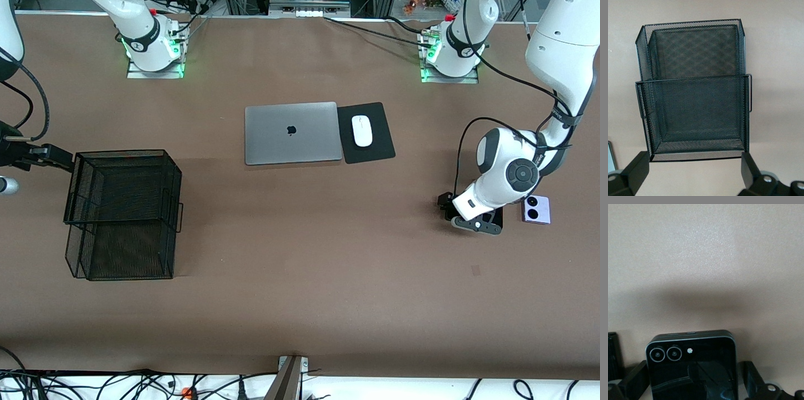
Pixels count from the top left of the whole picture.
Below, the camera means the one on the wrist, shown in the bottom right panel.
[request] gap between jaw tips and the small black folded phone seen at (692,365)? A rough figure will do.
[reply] About 4 centimeters from the small black folded phone seen at (692,365).
